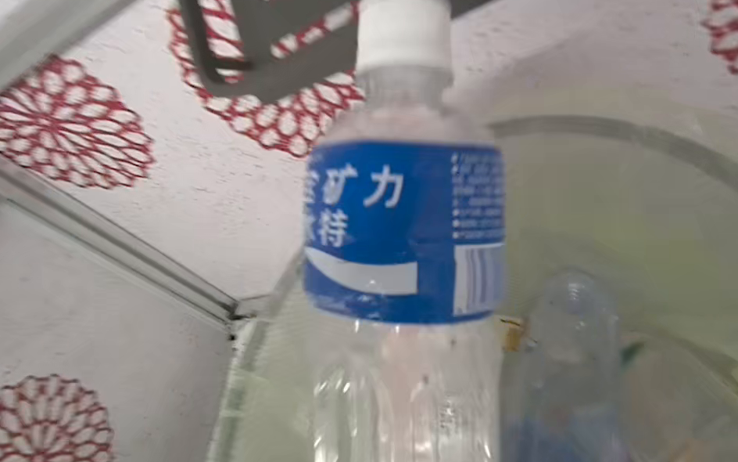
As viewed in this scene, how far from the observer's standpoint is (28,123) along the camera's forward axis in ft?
1.72

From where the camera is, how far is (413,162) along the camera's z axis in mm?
149

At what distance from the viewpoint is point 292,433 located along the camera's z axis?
282 mm

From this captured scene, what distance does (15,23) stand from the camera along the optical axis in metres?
0.38

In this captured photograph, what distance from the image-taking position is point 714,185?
196 millimetres

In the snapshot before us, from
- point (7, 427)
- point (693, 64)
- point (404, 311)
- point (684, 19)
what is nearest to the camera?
point (404, 311)

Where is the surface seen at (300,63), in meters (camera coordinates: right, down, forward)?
(-0.038, -0.086, 0.286)

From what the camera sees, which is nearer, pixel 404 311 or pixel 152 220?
pixel 404 311

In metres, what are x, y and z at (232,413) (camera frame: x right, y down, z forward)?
(-0.070, 0.087, 0.269)

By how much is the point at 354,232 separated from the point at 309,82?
160mm

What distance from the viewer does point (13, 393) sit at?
57.0cm

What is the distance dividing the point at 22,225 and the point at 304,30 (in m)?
0.50

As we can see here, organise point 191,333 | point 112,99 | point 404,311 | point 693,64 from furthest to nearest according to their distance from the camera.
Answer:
point 191,333 > point 112,99 > point 693,64 > point 404,311

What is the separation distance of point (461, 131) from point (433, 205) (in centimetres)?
2.5

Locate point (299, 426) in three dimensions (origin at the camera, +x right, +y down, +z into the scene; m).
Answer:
(-0.038, 0.099, 0.286)

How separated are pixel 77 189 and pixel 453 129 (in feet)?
1.92

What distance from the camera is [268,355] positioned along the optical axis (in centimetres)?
28.7

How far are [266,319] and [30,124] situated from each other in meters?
0.40

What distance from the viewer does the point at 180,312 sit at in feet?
2.48

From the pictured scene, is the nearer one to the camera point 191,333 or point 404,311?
point 404,311

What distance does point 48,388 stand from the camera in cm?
60.0

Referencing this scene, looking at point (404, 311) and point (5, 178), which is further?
point (5, 178)

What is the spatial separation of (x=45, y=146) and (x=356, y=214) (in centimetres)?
52.9
